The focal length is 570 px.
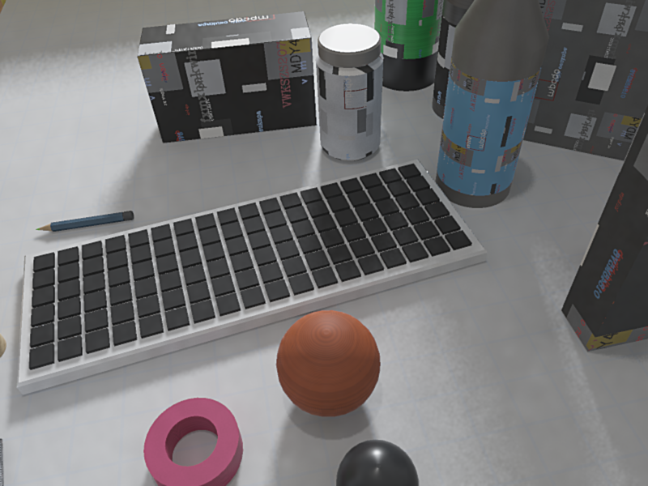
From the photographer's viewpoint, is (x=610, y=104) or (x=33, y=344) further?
(x=610, y=104)

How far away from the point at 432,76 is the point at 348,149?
175 millimetres

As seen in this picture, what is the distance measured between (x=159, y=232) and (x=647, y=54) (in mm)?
435

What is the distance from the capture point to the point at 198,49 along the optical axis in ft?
1.734

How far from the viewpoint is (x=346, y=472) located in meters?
0.307

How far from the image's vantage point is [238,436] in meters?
0.345

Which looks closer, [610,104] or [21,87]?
[610,104]

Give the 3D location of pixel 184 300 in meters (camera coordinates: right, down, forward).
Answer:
(-0.105, 0.043, 0.424)

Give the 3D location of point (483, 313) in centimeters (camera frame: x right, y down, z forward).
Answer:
(12.0, 5.3, 42.5)

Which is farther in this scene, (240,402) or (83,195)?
(83,195)

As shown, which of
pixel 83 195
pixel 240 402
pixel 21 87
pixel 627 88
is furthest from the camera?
pixel 21 87

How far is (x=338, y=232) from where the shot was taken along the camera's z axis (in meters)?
0.467

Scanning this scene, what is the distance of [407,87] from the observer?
0.644m

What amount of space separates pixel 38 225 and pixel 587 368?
0.470 metres

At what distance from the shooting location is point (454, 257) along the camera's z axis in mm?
447

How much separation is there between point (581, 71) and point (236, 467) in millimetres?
434

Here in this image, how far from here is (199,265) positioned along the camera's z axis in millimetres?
448

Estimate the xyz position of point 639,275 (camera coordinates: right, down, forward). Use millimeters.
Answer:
(191, 20, 342)

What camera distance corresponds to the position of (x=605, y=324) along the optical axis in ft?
1.231

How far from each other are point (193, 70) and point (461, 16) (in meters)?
0.257

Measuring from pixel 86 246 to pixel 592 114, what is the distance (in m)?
0.466

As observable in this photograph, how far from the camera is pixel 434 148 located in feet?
1.869

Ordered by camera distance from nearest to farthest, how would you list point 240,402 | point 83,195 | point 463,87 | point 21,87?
point 240,402 < point 463,87 < point 83,195 < point 21,87
